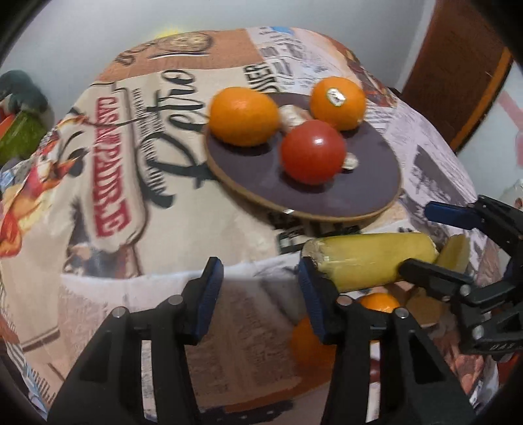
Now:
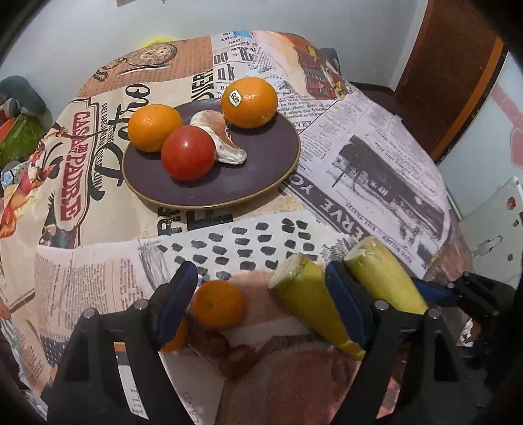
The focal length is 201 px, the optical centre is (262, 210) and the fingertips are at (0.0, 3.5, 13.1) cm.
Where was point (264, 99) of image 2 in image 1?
[359, 101]
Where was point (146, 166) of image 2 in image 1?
[241, 164]
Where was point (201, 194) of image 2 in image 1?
[332, 203]
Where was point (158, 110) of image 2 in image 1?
[251, 95]
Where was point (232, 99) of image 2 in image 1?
[331, 98]
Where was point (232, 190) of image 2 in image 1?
[359, 198]
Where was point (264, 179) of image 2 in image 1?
[384, 188]
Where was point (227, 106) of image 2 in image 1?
[322, 105]
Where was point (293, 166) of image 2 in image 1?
[401, 174]
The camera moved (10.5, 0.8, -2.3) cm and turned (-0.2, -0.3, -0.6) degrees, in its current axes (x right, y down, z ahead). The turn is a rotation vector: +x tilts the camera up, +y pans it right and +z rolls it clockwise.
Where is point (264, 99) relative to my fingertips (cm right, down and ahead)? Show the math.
Match in image 1: (359, 101)
Lens distortion: too large to triangulate
Depth by eye: about 19.7 cm
Right of the camera: about 0.2 cm
Down from the camera: about -12.3 cm
From the fingertips = (right, down, depth) - fingertips = (0.2, -12.3, 19.7) - (0.0, 3.5, 13.1) = (0.2, -15.8, 6.6) cm
Between the fingers? no
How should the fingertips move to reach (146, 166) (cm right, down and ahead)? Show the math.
Match in image 1: (241, 164)
Lens distortion: too large to triangulate
Depth by eye: about 18.1 cm
Right of the camera: about -12.1 cm
Down from the camera: about -4.6 cm
From the fingertips = (right, down, depth) - fingertips = (-12.1, -4.6, 18.1) - (0.0, 3.5, 13.1) = (-12.1, -8.1, 5.0) cm
Between the fingers? no
